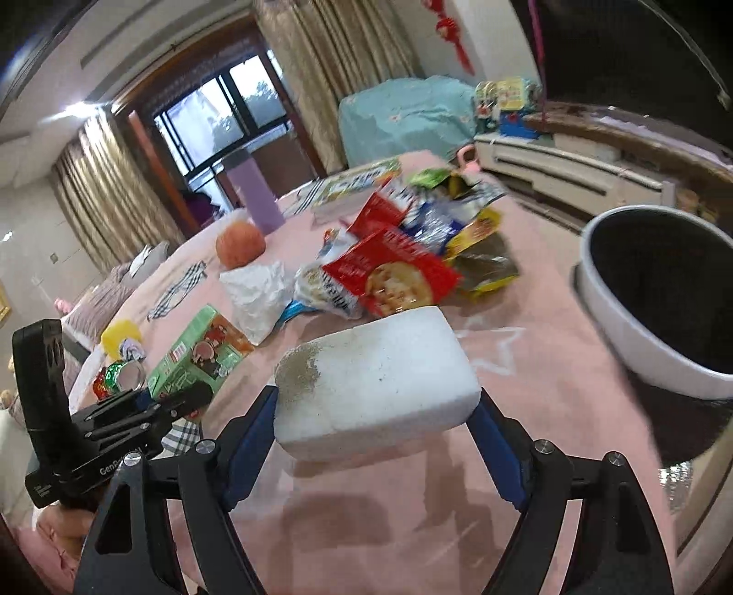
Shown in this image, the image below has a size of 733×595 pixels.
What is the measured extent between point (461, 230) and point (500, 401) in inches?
5.07

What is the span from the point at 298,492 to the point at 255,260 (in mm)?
415

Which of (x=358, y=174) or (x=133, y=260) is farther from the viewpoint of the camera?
(x=133, y=260)

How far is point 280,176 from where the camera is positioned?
3.353 meters

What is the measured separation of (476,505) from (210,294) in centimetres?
48.7

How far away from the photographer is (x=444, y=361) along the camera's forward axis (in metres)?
0.099

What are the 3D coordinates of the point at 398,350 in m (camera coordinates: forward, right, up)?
(0.108, 0.010, -0.014)

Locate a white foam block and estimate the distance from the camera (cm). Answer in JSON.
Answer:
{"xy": [376, 380], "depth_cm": 10.1}

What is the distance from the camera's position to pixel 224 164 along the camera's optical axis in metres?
0.450

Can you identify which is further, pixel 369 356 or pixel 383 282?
pixel 383 282

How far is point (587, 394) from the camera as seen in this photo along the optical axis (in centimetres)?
11.6

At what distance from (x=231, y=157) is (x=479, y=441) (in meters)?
0.595

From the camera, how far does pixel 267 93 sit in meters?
2.681

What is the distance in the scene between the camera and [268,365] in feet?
0.789

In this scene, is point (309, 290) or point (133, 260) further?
point (133, 260)

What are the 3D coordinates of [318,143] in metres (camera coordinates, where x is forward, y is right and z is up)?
(2.059, -0.457, 1.459)

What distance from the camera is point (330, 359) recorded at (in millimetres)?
113

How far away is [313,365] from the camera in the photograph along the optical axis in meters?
0.113
